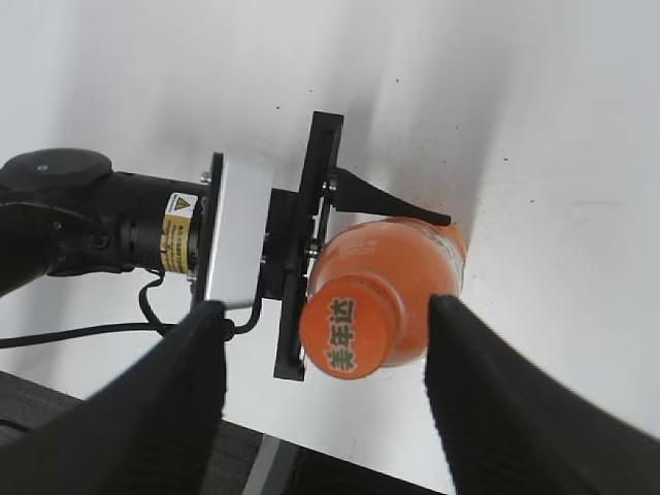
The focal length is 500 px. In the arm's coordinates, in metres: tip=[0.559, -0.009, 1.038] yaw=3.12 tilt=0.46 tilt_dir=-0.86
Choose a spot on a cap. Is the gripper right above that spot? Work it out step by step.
Cap: at (347, 331)
Where the gripper would land: (354, 308)
Gap right in the picture ≈ -0.002 m
Gap up in the picture ≈ -0.007 m
Picture right, in the arm's axes = (cos(yaw), sin(yaw)) = (cos(3.12), sin(3.12)) = (-1.000, 0.022)
Picture up, in the arm's axes = (-sin(yaw), cos(yaw)) = (-0.022, -1.000)
Move = gap right × picture right + gap up × picture up = -0.002 × (-1.000, 0.022) + (-0.007) × (-0.022, -1.000) = (0.002, 0.007) m
Target = tip + move = (0.559, -0.009) + (0.002, 0.007) = (0.561, -0.002) m
Distance to move = √(0.002² + 0.007²) = 0.007 m
Lined up (within 0.02 m)? 0.007 < 0.02, so yes
